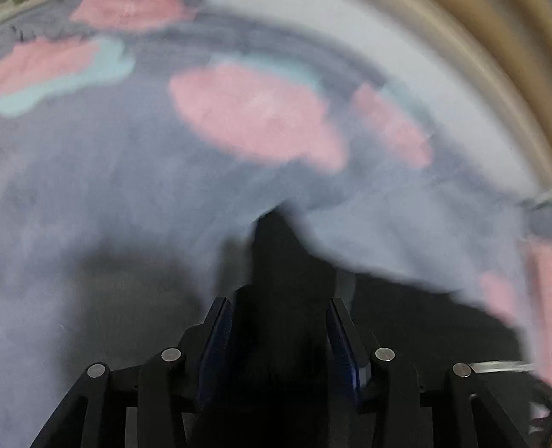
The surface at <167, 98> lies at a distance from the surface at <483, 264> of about 24 inches.
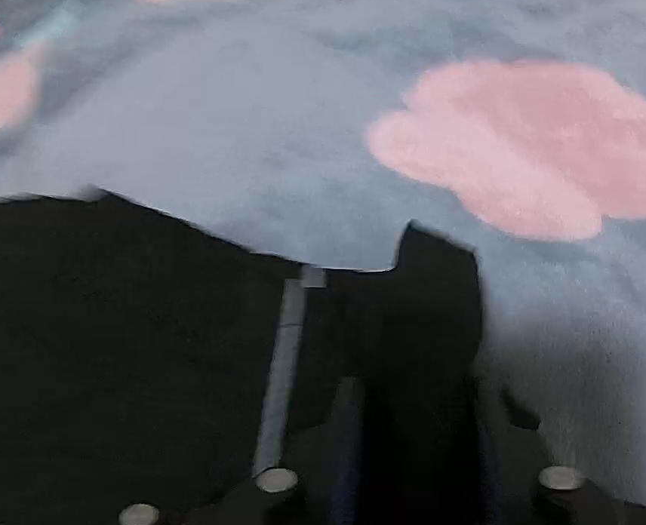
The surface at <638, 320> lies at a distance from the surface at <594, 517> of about 5 inches.
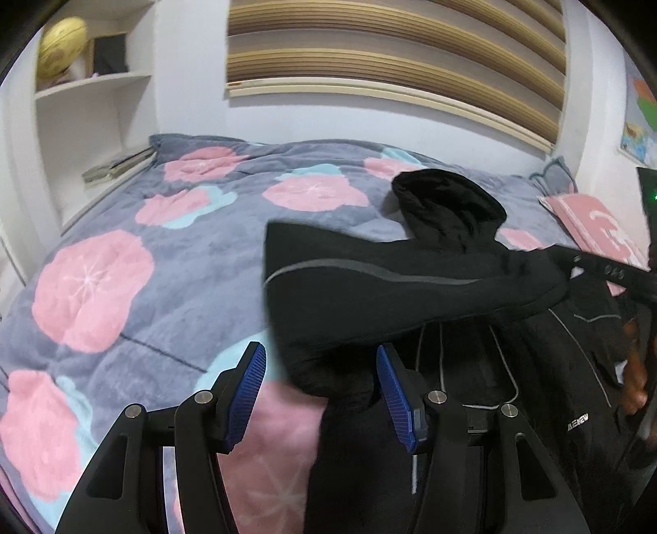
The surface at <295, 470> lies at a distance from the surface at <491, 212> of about 23 inches.
